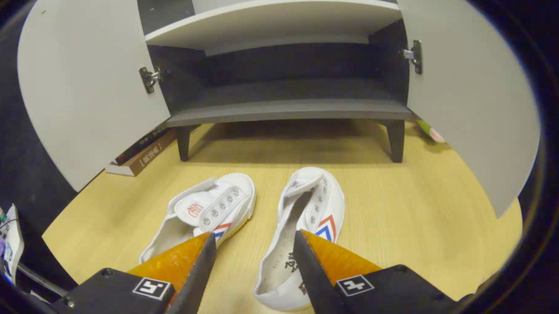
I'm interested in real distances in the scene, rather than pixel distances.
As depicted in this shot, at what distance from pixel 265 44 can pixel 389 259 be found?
58.8 centimetres

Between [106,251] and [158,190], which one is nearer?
[106,251]

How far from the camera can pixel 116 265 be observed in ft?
0.585

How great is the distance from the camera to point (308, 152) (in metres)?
0.404

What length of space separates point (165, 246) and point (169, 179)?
0.219 m

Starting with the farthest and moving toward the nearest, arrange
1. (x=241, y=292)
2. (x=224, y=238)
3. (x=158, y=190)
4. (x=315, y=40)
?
(x=315, y=40) → (x=158, y=190) → (x=224, y=238) → (x=241, y=292)

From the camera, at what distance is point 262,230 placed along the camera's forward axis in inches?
10.19

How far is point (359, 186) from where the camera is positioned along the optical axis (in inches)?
12.29

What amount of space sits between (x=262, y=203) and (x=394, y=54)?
40.3 centimetres

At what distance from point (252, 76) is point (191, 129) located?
270 millimetres

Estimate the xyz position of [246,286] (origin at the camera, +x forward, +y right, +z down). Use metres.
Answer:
(0.185, -0.032, 0.176)

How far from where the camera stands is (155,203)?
1.012 ft

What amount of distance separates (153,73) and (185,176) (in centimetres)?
24.9

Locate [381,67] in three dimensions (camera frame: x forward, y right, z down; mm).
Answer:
(379, 257, -239)

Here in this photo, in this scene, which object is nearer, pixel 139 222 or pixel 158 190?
pixel 139 222

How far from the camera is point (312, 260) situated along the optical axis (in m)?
0.103

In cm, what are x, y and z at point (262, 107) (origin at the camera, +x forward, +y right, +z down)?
(32.1, -2.6, -9.5)

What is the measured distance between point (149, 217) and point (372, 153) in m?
0.457

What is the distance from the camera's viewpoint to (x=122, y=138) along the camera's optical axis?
234mm

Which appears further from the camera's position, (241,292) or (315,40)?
(315,40)

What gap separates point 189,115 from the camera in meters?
0.337

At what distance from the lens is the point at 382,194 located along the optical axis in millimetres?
290

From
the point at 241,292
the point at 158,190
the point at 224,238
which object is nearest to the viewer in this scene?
the point at 241,292
